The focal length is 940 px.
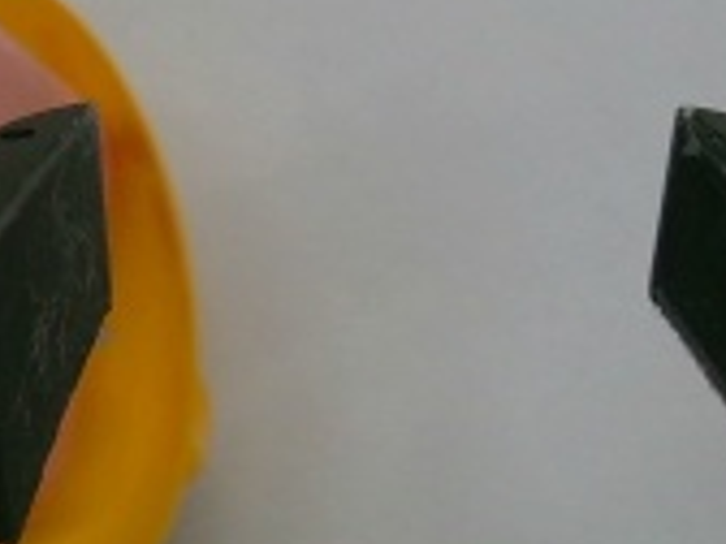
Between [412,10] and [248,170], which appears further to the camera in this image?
[412,10]

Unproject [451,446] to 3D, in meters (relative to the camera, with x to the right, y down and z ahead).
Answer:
(0.019, 0.037, 0.207)

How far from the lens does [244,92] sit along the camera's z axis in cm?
23.3

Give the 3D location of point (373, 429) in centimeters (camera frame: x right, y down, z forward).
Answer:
(0.2, 3.3, 20.6)

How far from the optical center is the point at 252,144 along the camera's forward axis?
0.227 m

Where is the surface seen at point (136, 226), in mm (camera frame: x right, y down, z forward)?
(-50, -10, 206)

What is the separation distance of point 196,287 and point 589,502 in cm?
9.7

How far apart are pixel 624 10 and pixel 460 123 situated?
0.065m

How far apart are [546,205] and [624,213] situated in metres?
0.020

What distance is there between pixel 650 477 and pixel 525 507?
3.0 cm

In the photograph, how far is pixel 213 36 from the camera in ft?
0.779

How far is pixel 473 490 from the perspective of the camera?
0.669ft

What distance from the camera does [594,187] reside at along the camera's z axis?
0.239 m

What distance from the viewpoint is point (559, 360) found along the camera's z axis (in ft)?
0.719

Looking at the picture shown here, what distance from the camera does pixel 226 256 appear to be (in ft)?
0.705

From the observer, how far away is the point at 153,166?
0.210 m

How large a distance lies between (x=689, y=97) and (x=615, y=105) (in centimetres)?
2.2

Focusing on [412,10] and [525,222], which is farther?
[412,10]

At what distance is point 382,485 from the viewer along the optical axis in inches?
7.93

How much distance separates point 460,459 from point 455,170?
7.1 centimetres
